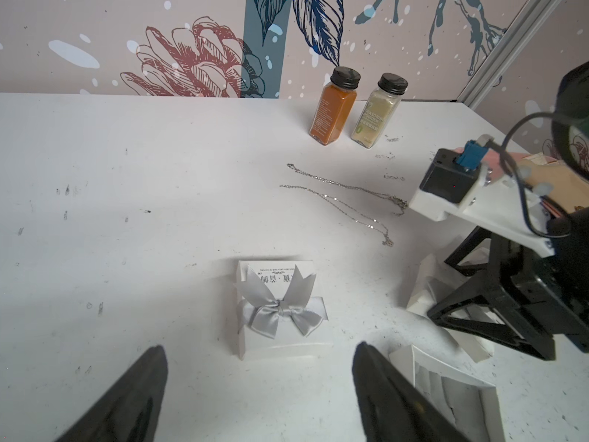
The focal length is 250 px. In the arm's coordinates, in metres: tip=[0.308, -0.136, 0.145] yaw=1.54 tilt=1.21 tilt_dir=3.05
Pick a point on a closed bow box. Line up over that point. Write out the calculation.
Closed bow box: at (281, 311)
Going straight down, the gripper lands at: (230, 407)
Gap right in the picture: about 0.033 m
Gap up in the picture: about 0.056 m
Picture right, in the arm's axes = (cos(yaw), sin(yaw)) = (cos(1.54), sin(1.54)) = (0.031, 1.000)
Picture up, in the arm's axes = (-sin(yaw), cos(yaw)) = (-1.000, 0.031)
Move = gap right * picture right + gap up * picture up = 0.033 * (0.031, 1.000) + 0.056 * (-1.000, 0.031) = (-0.055, 0.035) m
Target = tip + move = (0.308, -0.136) + (-0.055, 0.035) = (0.253, -0.101) m
Distance to move = sqrt((-0.055)^2 + 0.035^2) = 0.065 m
Lined up before moving (within 0.02 m)? 0.065 >= 0.02, so no
